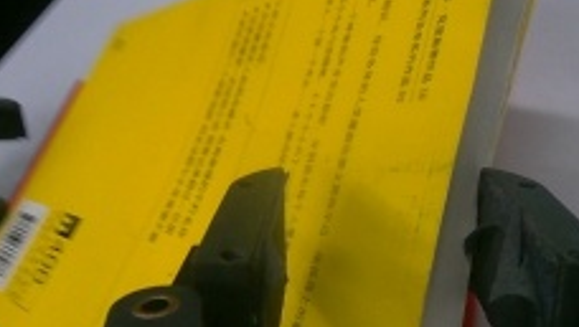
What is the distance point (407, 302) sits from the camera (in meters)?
0.09

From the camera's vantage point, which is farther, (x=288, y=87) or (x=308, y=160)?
(x=288, y=87)

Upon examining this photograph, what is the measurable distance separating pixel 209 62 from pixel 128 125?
0.05m

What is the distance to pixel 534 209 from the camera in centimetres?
8.1

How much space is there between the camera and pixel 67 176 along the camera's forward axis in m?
0.24

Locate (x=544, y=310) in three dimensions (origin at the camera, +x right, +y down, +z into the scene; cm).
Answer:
(3.4, 2.0, 7.0)

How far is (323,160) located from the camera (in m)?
0.13

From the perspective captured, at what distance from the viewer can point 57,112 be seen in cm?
35.7

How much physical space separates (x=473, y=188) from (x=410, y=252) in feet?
0.06

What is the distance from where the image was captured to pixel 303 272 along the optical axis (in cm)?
12.7

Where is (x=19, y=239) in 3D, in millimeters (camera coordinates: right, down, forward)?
(-112, 32, 237)

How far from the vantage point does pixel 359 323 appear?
0.379 ft

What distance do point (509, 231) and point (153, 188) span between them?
0.442 ft

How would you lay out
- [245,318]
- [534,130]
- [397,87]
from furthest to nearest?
[534,130] → [397,87] → [245,318]

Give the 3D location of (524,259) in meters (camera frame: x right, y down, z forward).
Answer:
(0.034, 0.014, 0.078)

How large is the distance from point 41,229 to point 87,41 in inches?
8.08

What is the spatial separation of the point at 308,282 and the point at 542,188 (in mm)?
55

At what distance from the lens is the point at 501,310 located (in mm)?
77

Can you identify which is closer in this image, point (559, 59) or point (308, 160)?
point (308, 160)

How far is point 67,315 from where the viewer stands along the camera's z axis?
0.619 ft

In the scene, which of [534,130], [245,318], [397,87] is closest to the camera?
[245,318]

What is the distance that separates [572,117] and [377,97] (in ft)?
0.22

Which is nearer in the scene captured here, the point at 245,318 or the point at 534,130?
the point at 245,318
